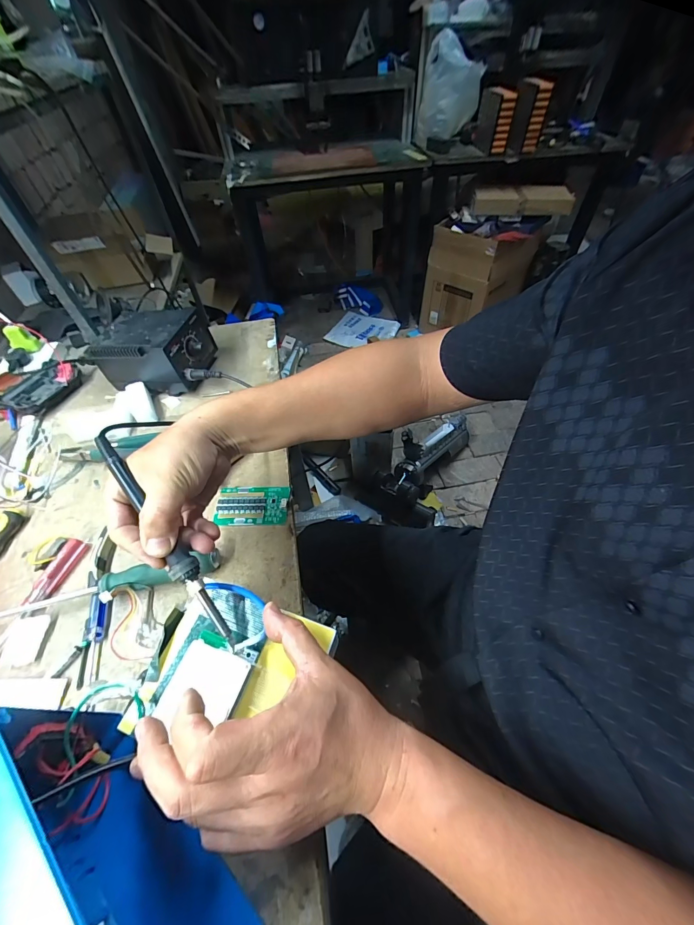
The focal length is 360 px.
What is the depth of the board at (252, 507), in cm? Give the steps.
Opposite edges: (215, 507), (289, 506)
Physical size ≈ 9.1 cm
Size in pixels = sqrt((289 - 215)^2 + (507 - 506)^2) = 74 px
Depth = focal length * physical size / size in pixels = 360 * 9.1 / 74 = 44.3 cm
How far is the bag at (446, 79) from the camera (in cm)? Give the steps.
Opposite edges: (447, 27), (424, 145)
Physical size ≈ 42.4 cm
Size in pixels = sqrt((447 - 424)^2 + (145 - 27)^2) = 120 px
Depth = focal length * physical size / size in pixels = 360 * 42.4 / 120 = 127.2 cm
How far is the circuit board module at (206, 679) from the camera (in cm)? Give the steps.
Opposite edges: (152, 716), (261, 633)
Physical size ≈ 10.6 cm
Size in pixels = sqrt((261 - 152)^2 + (716 - 633)^2) = 137 px
Depth = focal length * physical size / size in pixels = 360 * 10.6 / 137 = 27.9 cm
